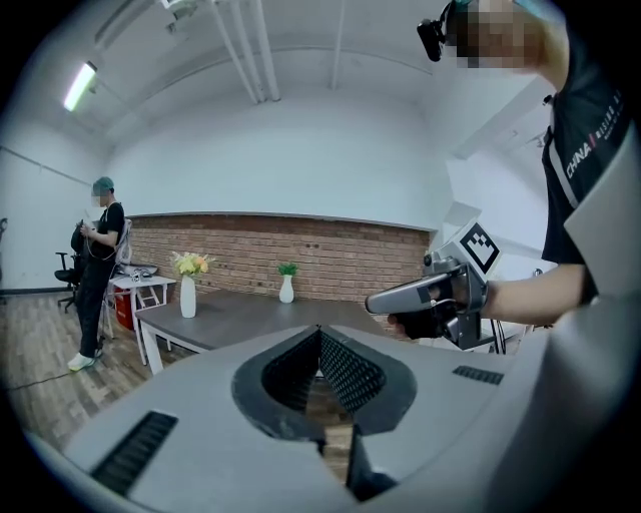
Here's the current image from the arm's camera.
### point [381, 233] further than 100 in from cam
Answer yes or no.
no

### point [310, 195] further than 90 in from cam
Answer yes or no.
no

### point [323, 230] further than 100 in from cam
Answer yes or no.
no

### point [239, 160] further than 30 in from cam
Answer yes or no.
yes

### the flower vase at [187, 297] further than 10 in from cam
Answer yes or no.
yes

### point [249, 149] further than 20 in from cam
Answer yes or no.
yes

